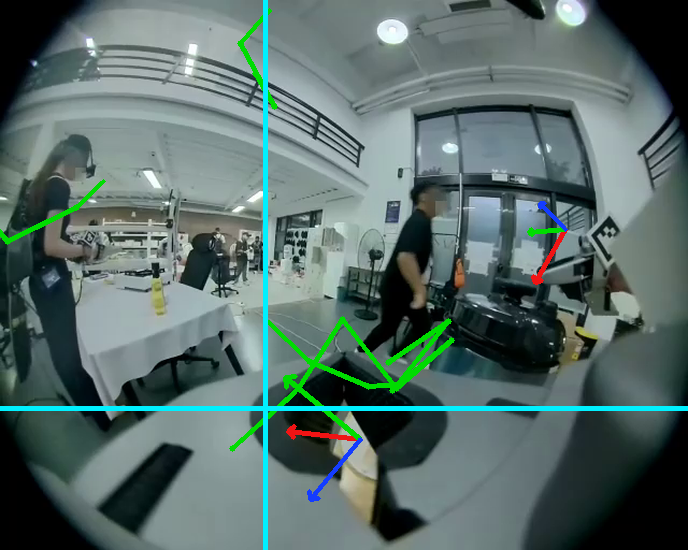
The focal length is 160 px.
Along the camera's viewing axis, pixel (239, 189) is 3.67 m out.
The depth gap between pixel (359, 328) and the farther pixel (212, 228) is 2.44 m.
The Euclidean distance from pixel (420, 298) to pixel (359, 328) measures 1.39 m.
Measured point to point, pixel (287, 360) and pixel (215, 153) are 3.44 m apart.
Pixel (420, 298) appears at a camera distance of 0.97 m.
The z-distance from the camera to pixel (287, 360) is 1.36 m.
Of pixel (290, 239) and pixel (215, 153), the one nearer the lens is pixel (215, 153).
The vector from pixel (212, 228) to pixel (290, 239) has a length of 2.85 m.
